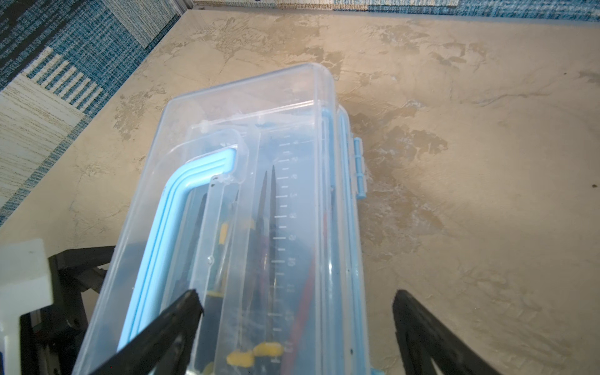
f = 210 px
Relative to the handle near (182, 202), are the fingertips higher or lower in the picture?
lower

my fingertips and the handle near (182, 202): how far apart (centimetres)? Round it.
9 cm

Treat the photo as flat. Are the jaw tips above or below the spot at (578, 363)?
above

